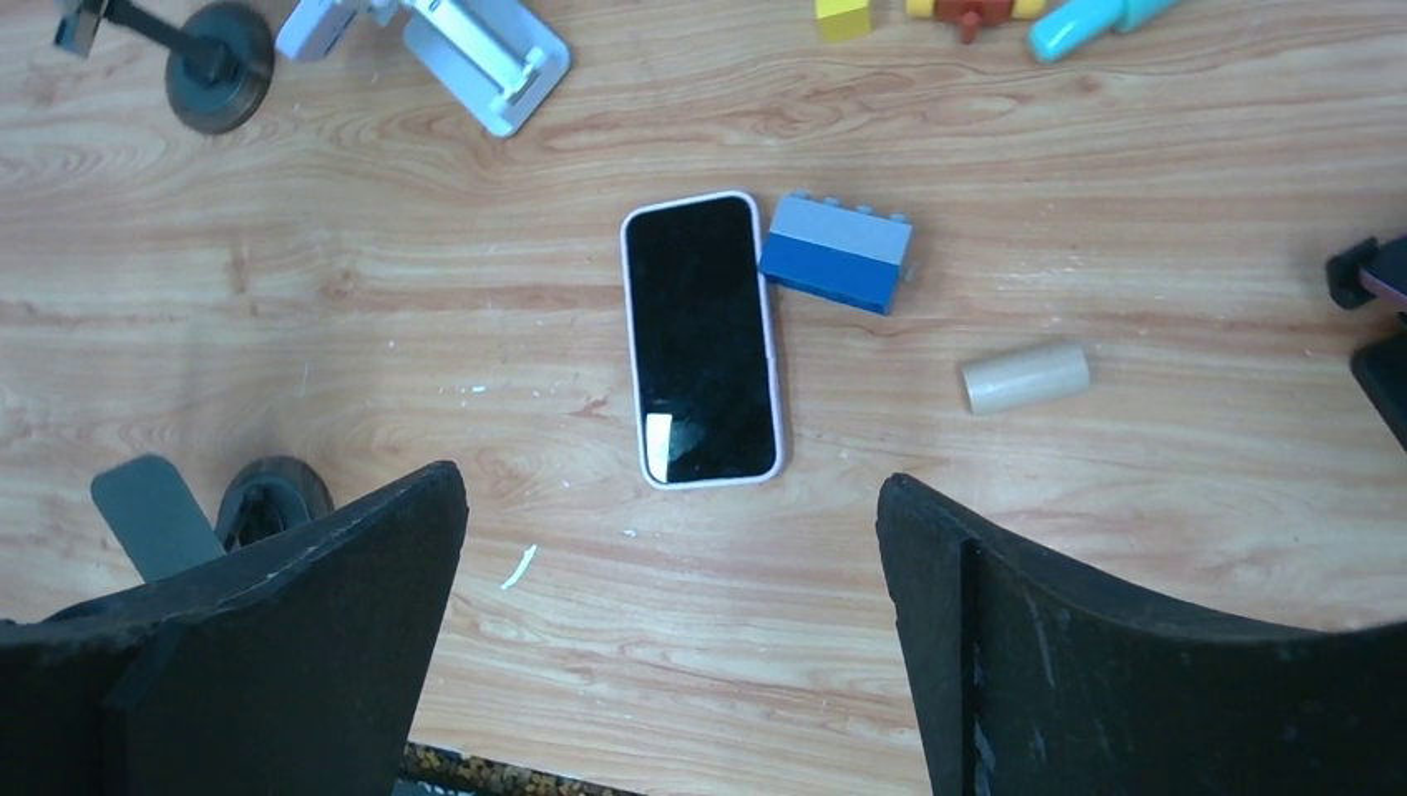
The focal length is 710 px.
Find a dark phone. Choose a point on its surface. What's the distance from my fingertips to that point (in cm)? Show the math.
Where the fingertips would meet: at (667, 480), depth ~ 14.9 cm
Dark phone: at (696, 291), depth ~ 37.1 cm
Ahead = object depth - fingertip depth = 37.1 - 14.9 = 22.2 cm
Right of the fingertips ~ 0.6 cm
Down from the fingertips ~ -7.1 cm
Straight-line distance = sqrt(ahead**2 + right**2 + down**2) = sqrt(22.2**2 + 0.6**2 + (-7.1)**2) = 23.3 cm
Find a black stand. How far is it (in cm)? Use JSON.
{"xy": [221, 42], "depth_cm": 47.3}
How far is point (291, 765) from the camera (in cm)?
8.7
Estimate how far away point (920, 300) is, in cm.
34.9
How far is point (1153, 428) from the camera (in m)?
0.32
